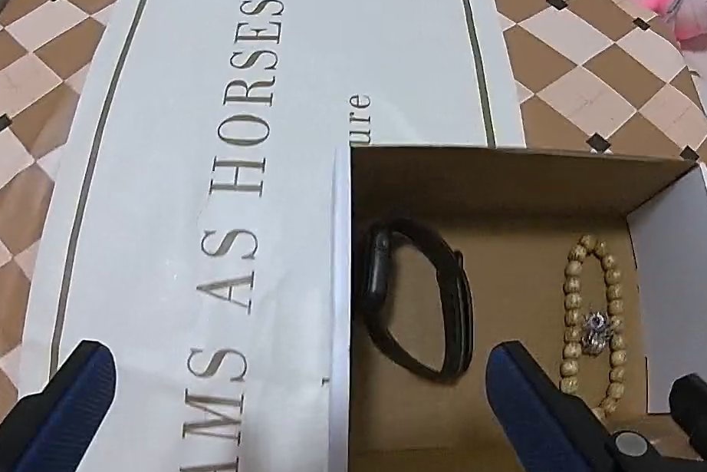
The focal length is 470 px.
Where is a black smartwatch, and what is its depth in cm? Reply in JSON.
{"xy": [373, 258], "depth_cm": 19.2}
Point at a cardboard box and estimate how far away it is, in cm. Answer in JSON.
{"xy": [514, 209], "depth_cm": 21.4}
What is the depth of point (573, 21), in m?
0.28
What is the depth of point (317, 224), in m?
0.23
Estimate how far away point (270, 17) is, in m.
0.28
